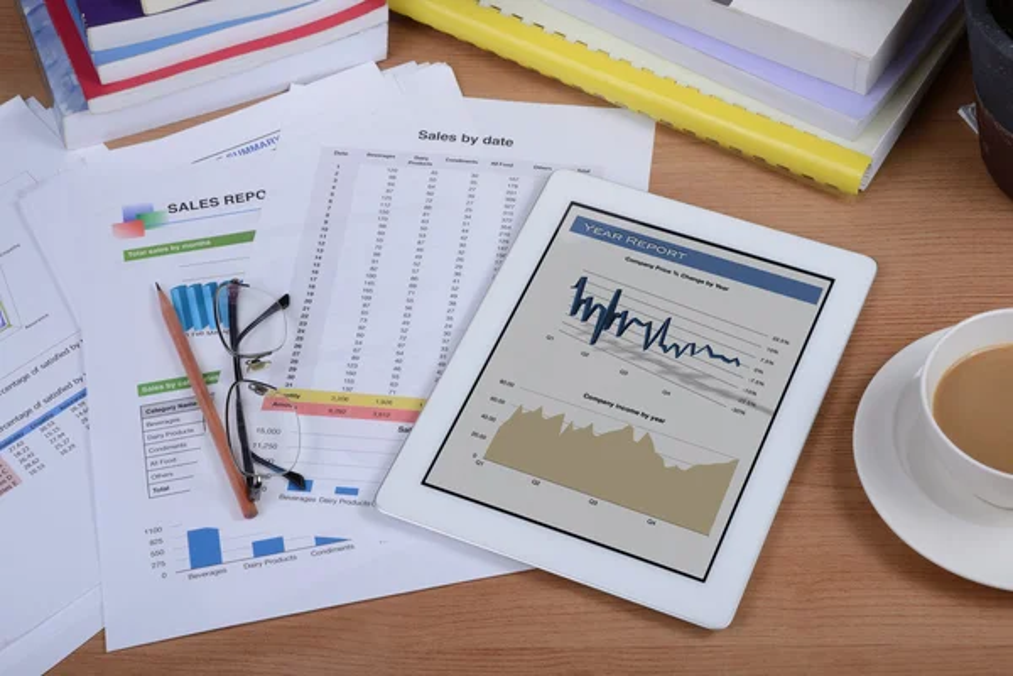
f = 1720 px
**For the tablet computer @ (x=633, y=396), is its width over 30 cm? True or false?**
false

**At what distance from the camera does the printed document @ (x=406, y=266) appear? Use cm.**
97 cm

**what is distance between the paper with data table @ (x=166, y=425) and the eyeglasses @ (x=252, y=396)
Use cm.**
5 cm

